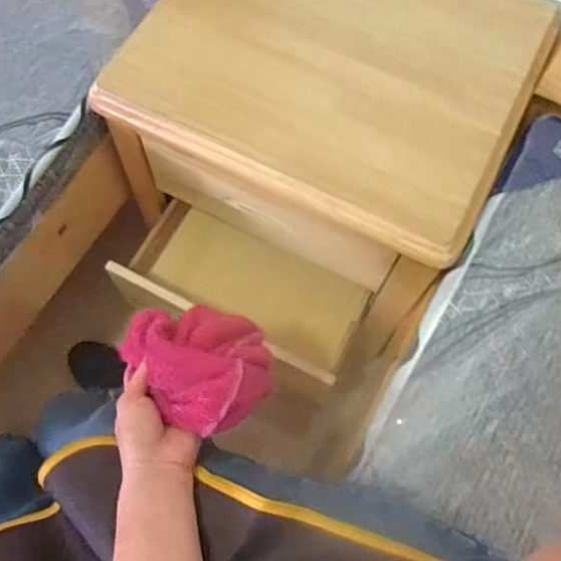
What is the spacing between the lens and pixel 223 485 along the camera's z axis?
0.43 metres

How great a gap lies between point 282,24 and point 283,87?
88 mm

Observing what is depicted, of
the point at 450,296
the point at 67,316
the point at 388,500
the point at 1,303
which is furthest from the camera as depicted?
the point at 67,316

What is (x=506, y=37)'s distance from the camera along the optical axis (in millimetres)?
646

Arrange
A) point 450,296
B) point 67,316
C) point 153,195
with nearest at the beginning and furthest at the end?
1. point 450,296
2. point 153,195
3. point 67,316

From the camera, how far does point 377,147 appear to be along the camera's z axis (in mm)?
591

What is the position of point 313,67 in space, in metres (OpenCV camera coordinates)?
(0.036, -0.244, 0.645)

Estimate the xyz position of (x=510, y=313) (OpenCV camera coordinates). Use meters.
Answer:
(0.231, 0.033, 0.587)

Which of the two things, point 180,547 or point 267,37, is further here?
point 267,37

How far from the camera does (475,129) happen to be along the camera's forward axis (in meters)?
0.60

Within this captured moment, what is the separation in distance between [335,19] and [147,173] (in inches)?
12.53

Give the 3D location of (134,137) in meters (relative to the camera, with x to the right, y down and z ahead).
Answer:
(-0.183, -0.179, 0.690)

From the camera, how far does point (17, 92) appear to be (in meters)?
0.67

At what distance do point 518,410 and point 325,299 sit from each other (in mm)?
335

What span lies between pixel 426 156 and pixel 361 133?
0.07 meters

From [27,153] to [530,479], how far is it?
62.6 centimetres

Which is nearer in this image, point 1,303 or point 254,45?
point 254,45

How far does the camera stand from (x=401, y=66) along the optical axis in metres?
0.64

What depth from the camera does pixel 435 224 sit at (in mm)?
561

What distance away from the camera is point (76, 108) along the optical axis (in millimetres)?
656

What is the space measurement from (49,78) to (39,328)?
18.80 inches

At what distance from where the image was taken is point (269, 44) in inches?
25.96
